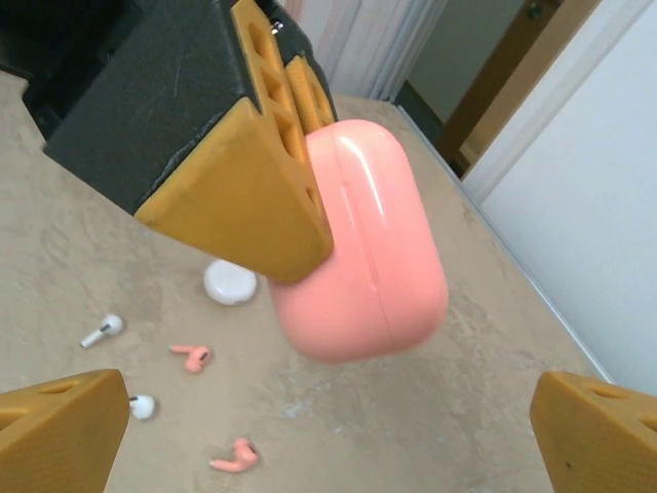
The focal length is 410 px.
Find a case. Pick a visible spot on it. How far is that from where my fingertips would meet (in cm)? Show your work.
Where the fingertips would meet: pixel (329, 389), depth: about 9.4 cm
Case: pixel (358, 240), depth: about 9.4 cm
Ahead = object depth - fingertip depth = 9.4 - 9.4 = 0.0 cm
Right of the fingertips: about 0.7 cm
Down from the fingertips: about -3.5 cm
Distance = sqrt(ahead^2 + right^2 + down^2) = sqrt(0.0^2 + 0.7^2 + (-3.5)^2) = 3.6 cm
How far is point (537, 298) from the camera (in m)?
0.57
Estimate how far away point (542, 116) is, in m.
0.66
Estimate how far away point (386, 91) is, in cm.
86.1
